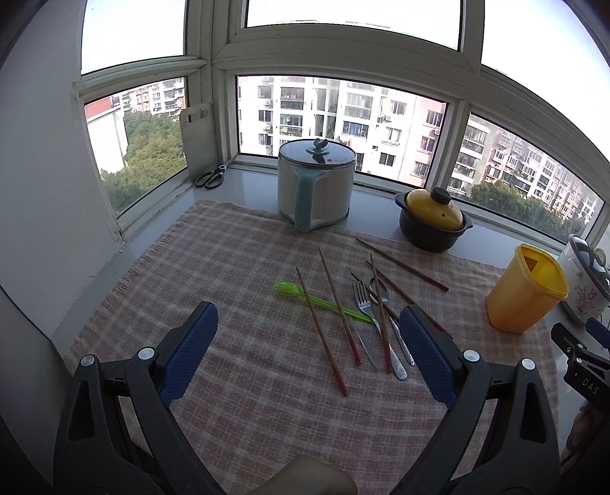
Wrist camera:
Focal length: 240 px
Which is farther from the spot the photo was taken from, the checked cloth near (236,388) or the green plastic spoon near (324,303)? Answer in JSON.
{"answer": "green plastic spoon"}
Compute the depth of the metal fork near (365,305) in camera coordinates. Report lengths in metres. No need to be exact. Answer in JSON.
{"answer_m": 0.36}
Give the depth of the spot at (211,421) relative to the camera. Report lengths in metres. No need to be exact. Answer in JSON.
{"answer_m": 0.21}
